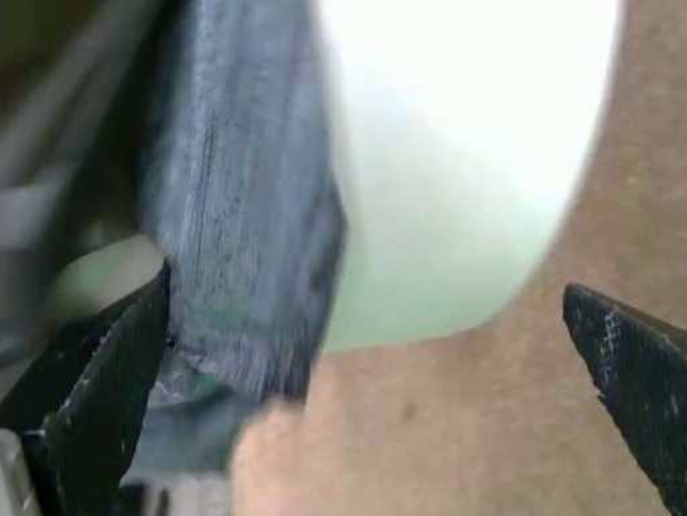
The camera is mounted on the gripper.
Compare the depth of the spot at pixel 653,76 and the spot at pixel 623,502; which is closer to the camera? The spot at pixel 623,502.
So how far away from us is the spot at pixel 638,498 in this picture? 0.346 metres.
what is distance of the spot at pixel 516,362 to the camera 0.445 metres.
